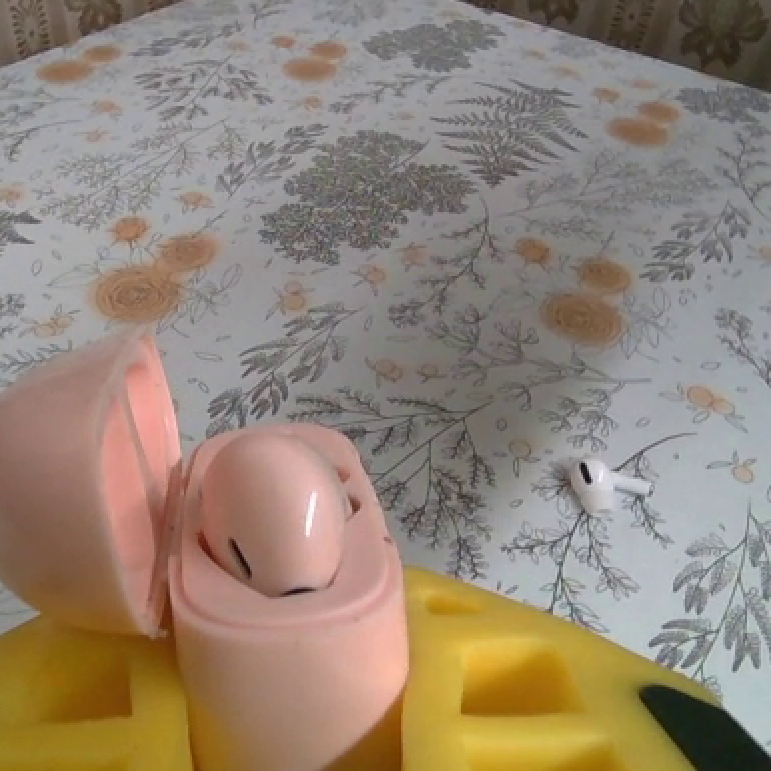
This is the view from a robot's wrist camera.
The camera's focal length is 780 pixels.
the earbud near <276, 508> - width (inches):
0.5
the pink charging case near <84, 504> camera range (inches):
2.3
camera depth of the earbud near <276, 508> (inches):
2.5
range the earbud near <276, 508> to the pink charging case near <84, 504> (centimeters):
1.5
